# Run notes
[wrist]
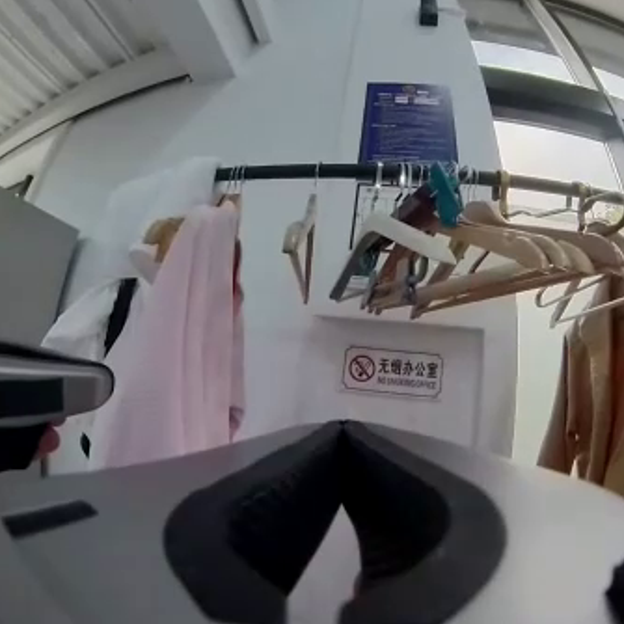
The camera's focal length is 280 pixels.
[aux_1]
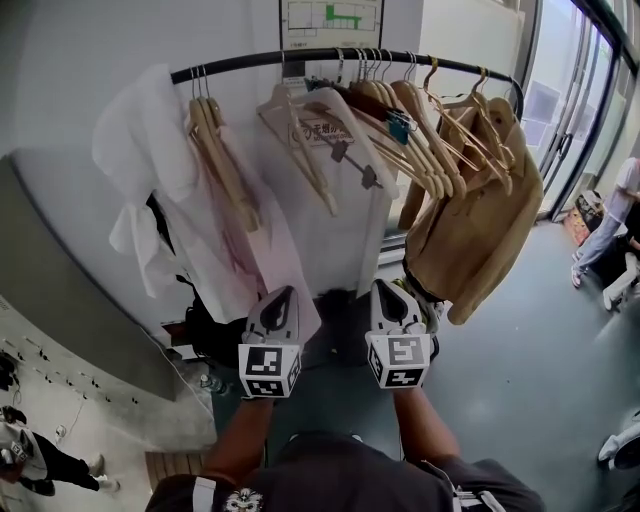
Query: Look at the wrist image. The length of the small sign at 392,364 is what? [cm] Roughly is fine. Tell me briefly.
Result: 25 cm end to end.
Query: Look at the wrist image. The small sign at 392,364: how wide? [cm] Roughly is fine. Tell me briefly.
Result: Something like 11 cm.
